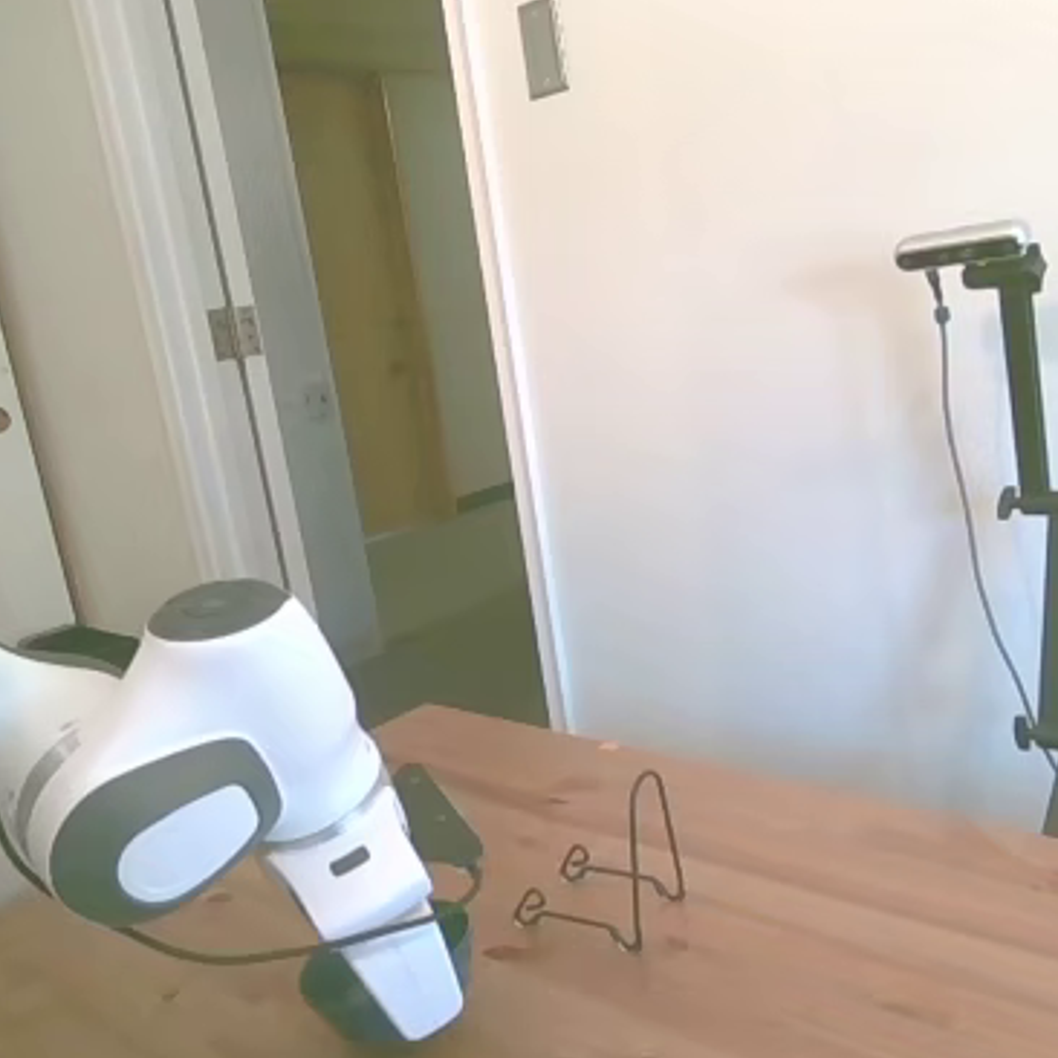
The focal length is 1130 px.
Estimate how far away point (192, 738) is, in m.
0.554
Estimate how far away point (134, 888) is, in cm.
53.9
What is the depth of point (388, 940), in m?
0.606
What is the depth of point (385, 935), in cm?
60.7
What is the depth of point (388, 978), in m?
0.604
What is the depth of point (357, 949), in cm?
60.3
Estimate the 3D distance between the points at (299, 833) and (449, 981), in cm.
11.6
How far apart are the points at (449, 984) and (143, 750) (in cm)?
21.2
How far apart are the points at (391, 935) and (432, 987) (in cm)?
3.9
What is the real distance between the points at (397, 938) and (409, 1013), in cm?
4.5
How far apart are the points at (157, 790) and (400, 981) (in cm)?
17.1
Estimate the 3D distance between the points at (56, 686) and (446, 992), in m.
0.270
